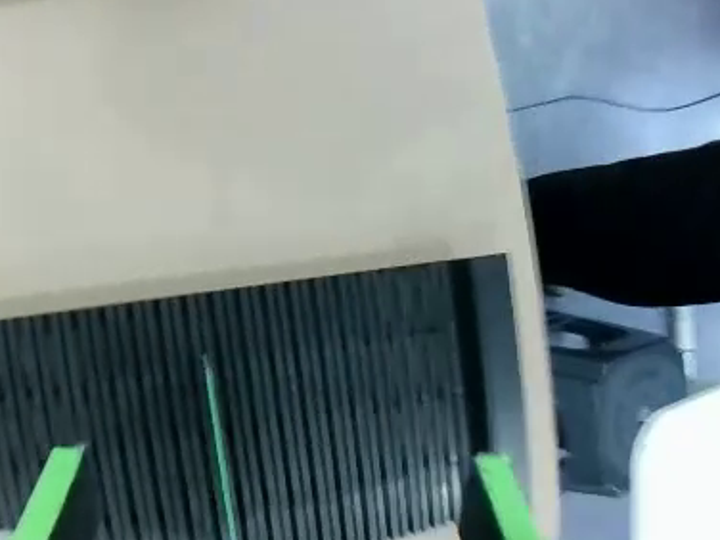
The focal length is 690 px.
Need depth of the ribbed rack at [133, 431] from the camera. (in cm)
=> About 36.7 centimetres.
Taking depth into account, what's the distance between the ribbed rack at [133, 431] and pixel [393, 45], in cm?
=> About 31.5 centimetres.
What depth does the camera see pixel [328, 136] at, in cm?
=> About 44.9 centimetres.
